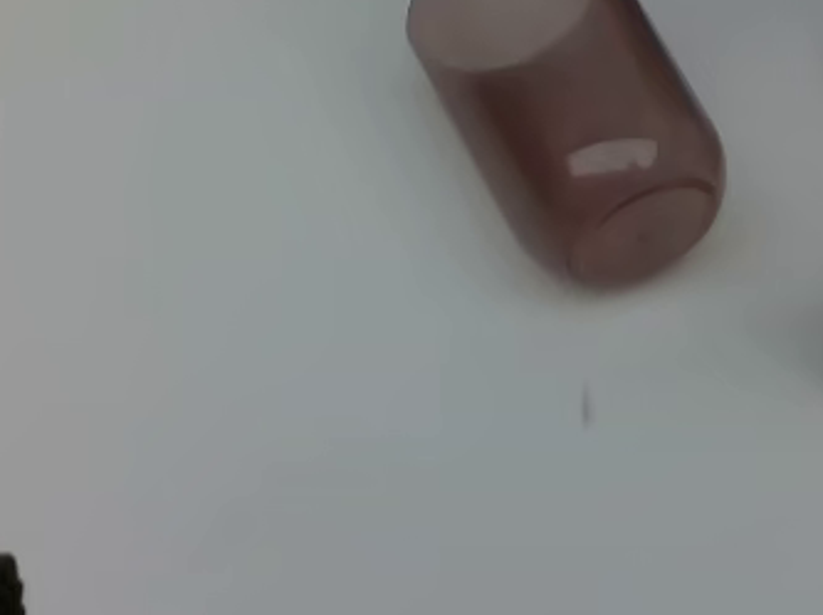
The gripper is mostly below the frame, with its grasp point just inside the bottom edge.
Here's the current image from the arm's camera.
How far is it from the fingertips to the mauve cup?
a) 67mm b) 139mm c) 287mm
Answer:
c)
